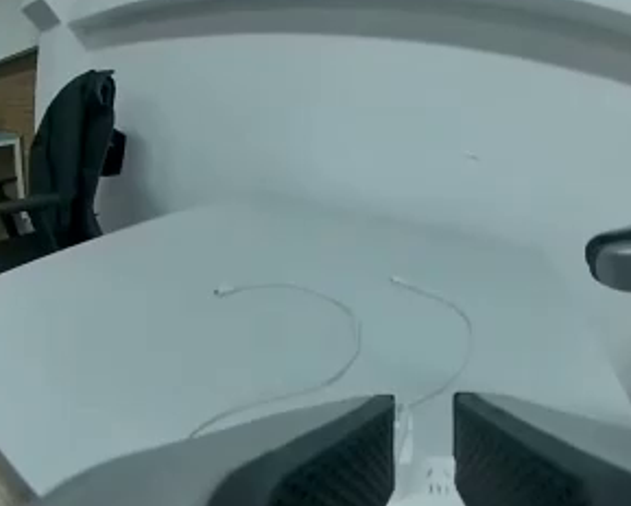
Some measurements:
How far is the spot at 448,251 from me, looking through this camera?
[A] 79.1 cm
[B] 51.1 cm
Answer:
A
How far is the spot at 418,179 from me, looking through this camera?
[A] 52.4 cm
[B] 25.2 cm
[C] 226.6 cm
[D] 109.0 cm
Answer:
D
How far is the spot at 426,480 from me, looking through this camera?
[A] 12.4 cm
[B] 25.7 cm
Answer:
B
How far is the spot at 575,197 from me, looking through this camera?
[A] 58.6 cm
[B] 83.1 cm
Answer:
B
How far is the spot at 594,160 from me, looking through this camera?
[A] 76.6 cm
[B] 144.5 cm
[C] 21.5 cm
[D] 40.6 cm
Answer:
A
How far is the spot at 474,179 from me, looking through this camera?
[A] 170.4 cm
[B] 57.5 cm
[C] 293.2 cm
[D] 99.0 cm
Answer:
D
